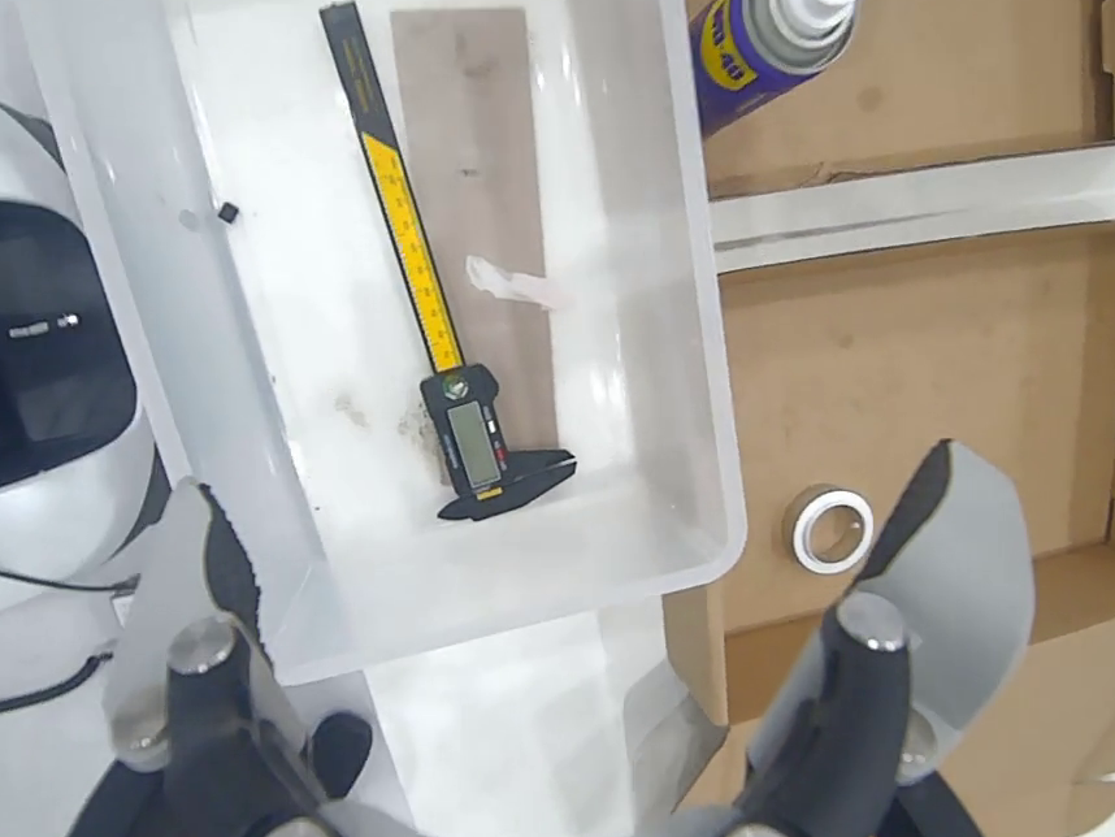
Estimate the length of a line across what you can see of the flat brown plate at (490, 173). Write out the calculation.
Actual size ≈ 5.3 cm
Edges: (428, 233), (541, 224)
Size in the image = √((541 − 428)² + (233 − 224)²) = 113 px
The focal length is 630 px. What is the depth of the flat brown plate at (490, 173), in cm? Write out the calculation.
Depth = focal length × actual size / size in the image = 630 × 5.3 / 113 = 29.5 cm
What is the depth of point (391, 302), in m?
0.291
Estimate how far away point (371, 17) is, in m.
0.262
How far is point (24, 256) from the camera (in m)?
0.667
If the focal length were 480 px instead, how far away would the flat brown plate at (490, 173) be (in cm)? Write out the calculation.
Depth = focal length × actual size / size in the image = 480 × 5.3 / 113 = 22.5 cm
